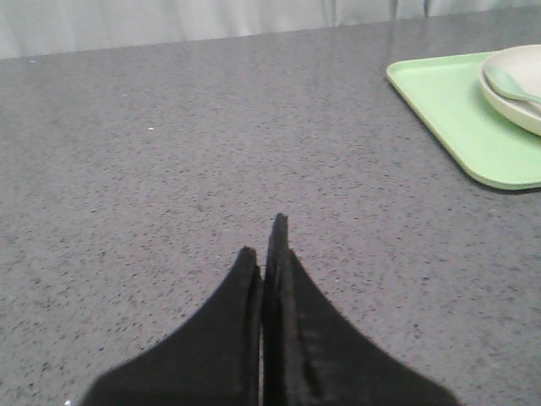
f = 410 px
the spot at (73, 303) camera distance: 29.8 centimetres
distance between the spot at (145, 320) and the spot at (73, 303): 5.9 centimetres
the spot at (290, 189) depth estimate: 38.3 centimetres
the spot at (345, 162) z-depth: 41.1 centimetres
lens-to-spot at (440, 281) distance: 29.5 centimetres
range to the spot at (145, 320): 28.2 centimetres
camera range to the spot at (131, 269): 31.9 centimetres
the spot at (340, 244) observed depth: 32.6 centimetres
